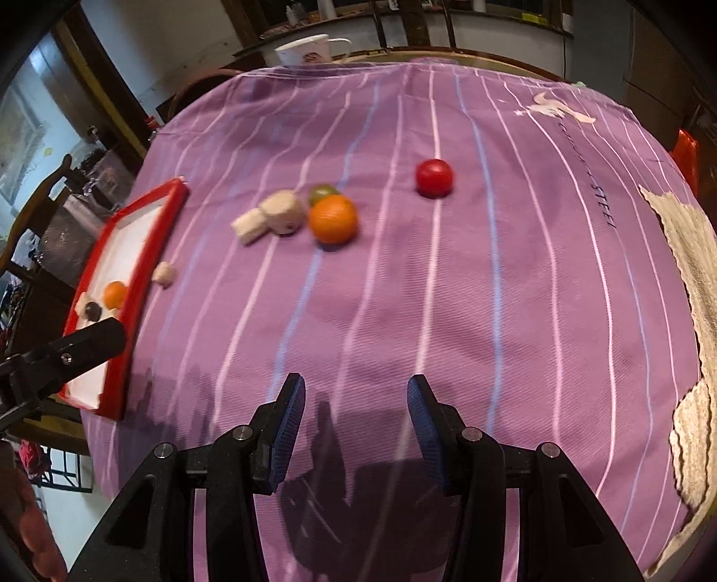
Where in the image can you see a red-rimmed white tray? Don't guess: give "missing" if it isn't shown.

(153, 251)

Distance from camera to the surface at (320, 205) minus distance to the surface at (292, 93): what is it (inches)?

-7.9 inches.

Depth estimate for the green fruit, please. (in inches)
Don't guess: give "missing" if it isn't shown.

7.9 inches.

